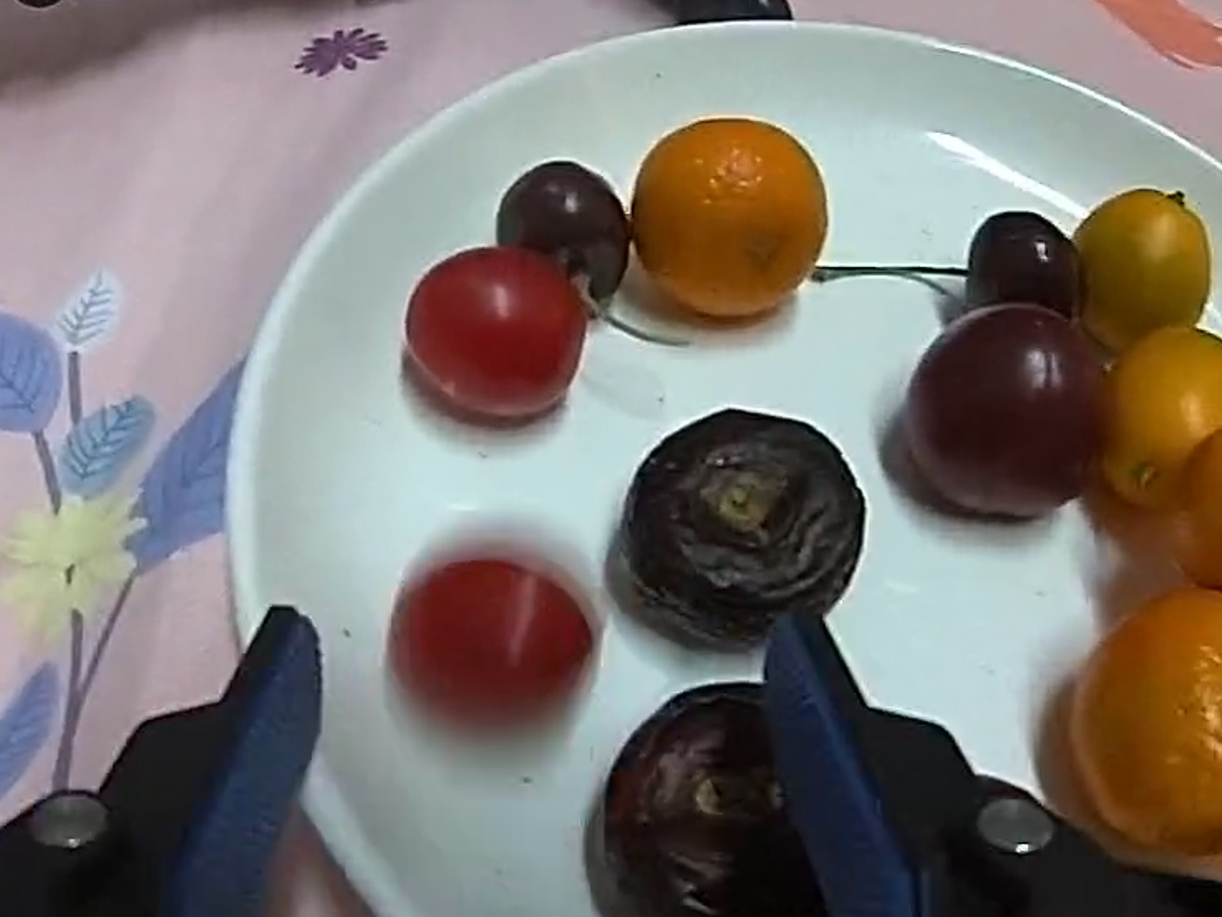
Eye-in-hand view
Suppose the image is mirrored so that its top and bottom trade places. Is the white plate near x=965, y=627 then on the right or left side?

Right.

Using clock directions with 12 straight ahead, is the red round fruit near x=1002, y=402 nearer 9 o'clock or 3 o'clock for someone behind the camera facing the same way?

3 o'clock.

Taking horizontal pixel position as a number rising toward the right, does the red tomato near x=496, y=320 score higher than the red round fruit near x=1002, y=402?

No.

